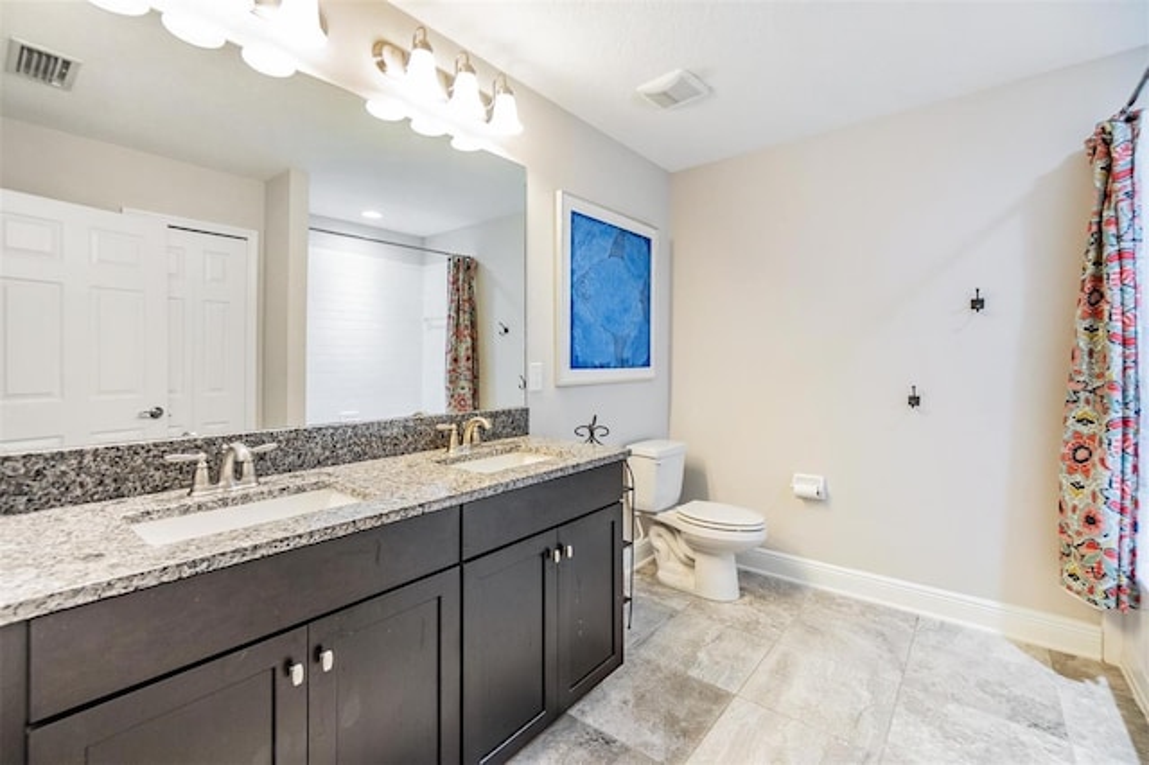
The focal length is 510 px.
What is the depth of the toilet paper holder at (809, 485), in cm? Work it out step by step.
Opposite edges: (791, 487), (826, 487)
Physical size ≈ 18.2 cm
Size in pixels = 826 - 791 = 35 px
Distance = focal length × physical size / size in pixels = 510 × 18.2 / 35 = 265.2 cm
